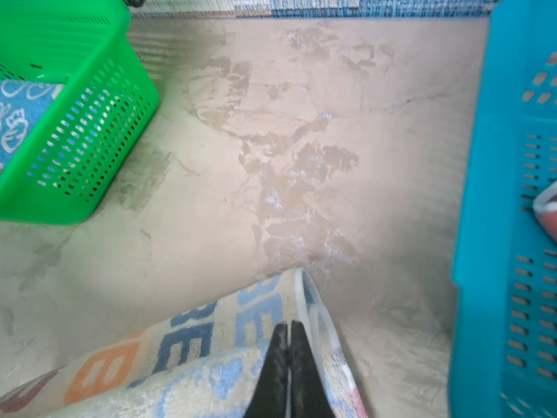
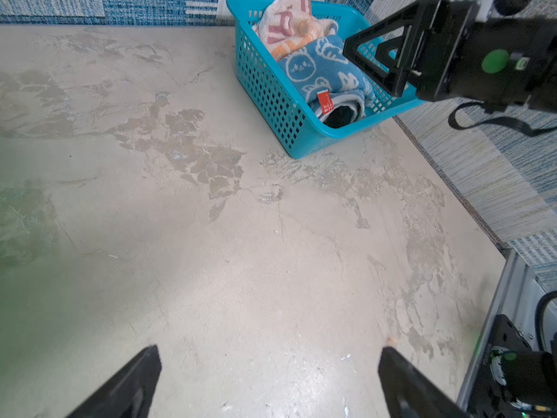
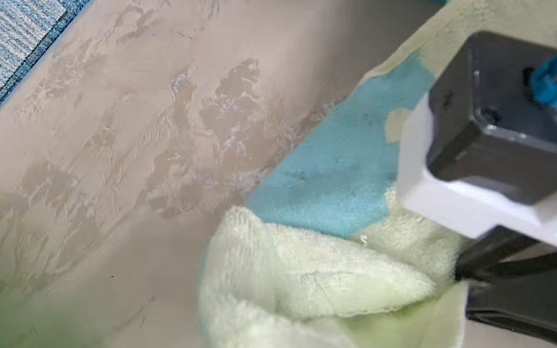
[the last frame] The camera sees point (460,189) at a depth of 0.113 meters.
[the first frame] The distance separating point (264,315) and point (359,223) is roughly 0.105 meters.
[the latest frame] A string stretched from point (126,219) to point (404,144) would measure 0.228 meters.
